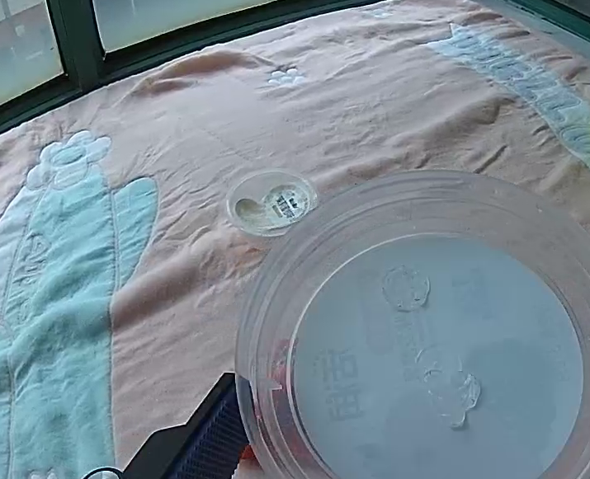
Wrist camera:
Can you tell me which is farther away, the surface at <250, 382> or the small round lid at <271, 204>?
The small round lid at <271, 204>
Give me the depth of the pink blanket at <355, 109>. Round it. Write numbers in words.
Fifty centimetres
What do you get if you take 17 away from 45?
Taking 17 away from 45 leaves 28.
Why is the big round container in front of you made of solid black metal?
It isn't; it's clear plastic.
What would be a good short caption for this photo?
Clear plastic containers over a patterned blanket
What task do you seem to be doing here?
I seem to be moving a large clear plastic container over a blanket, perhaps to pick it up or put it down.
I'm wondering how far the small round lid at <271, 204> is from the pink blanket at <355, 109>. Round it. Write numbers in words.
Seventeen centimetres
